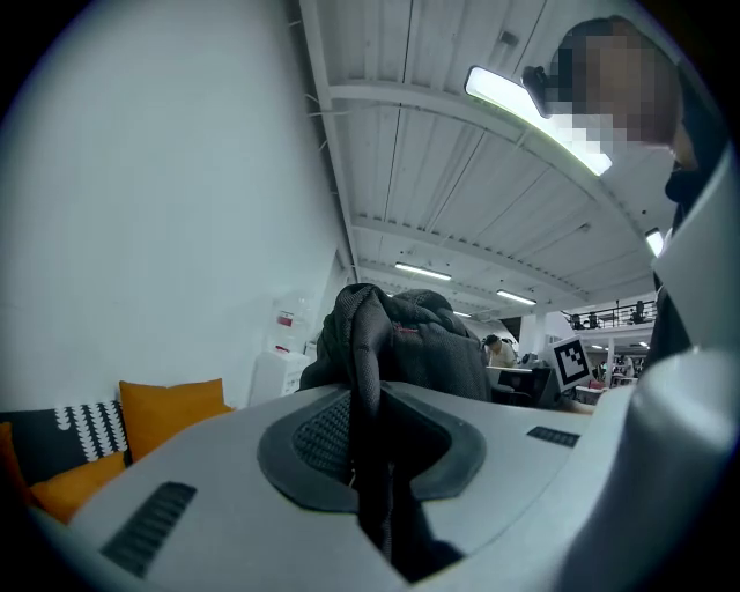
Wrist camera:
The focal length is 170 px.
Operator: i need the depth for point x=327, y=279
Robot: 2.80 m
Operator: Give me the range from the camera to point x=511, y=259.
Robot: 2.53 m
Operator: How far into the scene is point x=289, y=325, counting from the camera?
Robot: 1.23 m
